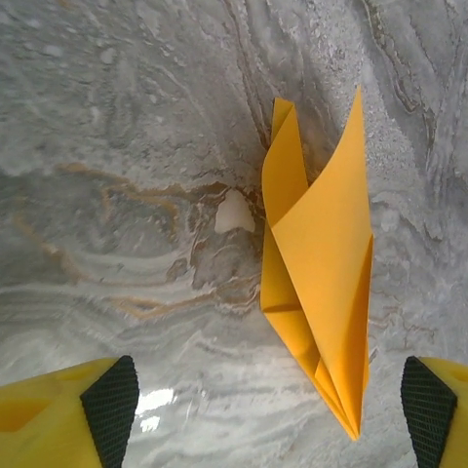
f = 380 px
Input: which way to nudge the arm for the paper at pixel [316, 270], left or right
Output: right
Input: How much farther forward along the tool axis is the paper than the fingertips in millimeters? Digits only.
Output: 62
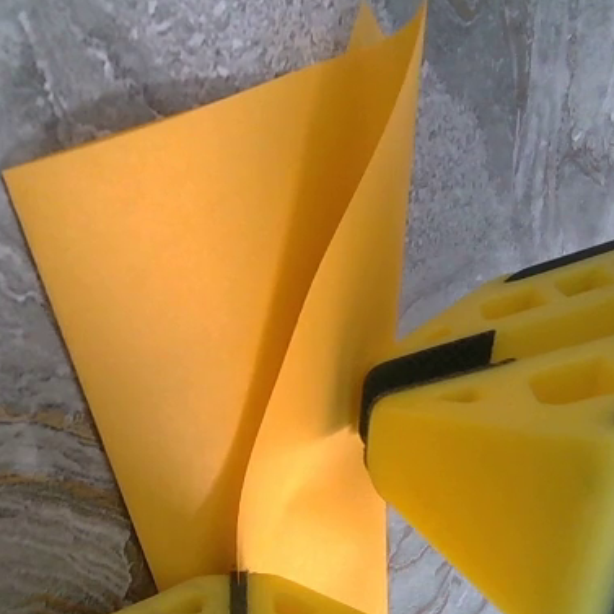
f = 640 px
Input: How much farther forward along the tool axis is the paper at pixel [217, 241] than the fingertips in millimeters? Digits only.
Output: 13
